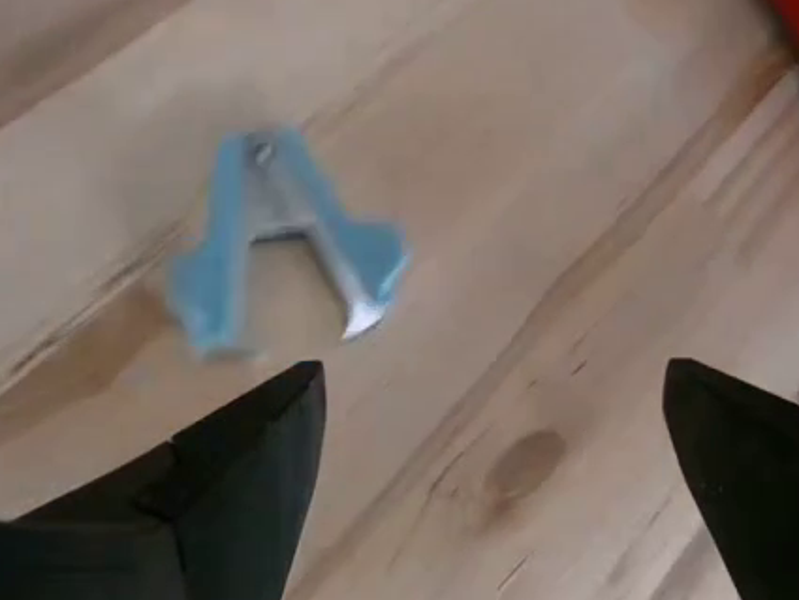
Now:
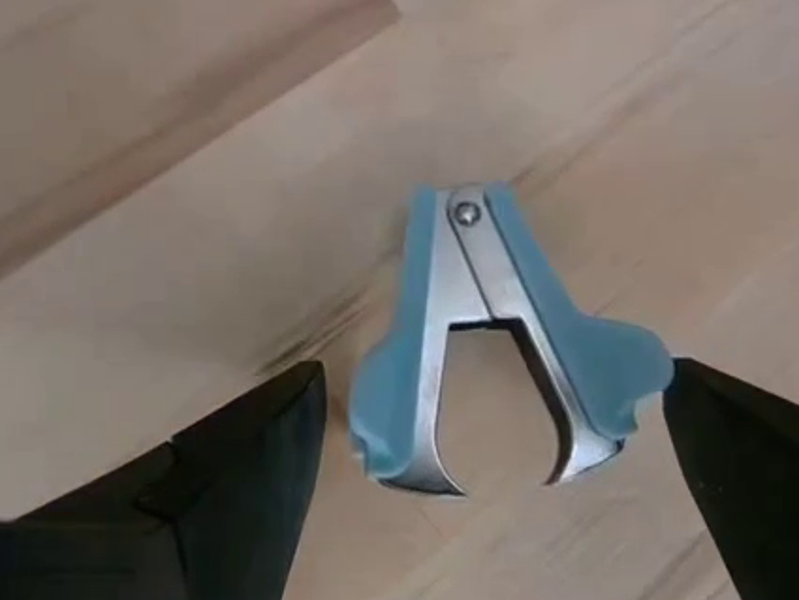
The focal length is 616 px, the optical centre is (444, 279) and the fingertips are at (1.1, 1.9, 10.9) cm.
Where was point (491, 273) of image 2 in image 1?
[284, 196]
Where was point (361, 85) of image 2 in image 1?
[167, 54]
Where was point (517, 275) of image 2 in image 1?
[304, 196]
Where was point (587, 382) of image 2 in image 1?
[361, 270]
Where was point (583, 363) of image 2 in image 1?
[357, 256]
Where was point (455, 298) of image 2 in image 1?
[256, 216]
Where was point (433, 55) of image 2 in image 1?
[226, 28]
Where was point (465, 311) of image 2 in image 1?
[265, 223]
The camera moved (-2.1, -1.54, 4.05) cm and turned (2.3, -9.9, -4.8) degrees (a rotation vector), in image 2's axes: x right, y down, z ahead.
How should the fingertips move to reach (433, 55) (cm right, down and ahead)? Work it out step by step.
In image 1: (226, 28)
Lens distortion: small
With the camera's turn undone = (226, 28) rotated by (-2.3, 9.9, 4.8) degrees = (361, 54)
Disparity in x = 361 - 433 = -72 px
Pixels from centre = 361 - 444 = -83 px
Depth = (focal length × move right - pixels from centre × move ahead) / disparity = (616 × (-2.1) - (-83) × 4.05) / (-72) = (-1293.6 - (-336.15)) / (-72) = -957.45 / (-72) = 13.3 cm
Right of the camera = (x - centre x) × depth / focal length = (433 - 444) × 13.3 / 616 = -0.2 cm
Down from the camera = (y - centre y) × depth / focal length = (55 - 279) × 13.3 / 616 = -4.8 cm
Offset = (right, down, depth) - fingertips = (-0.2, -4.8, 13.3) - (1.1, 1.9, 10.9) = (-1.3, -6.7, 2.4) cm
Between the fingers? no
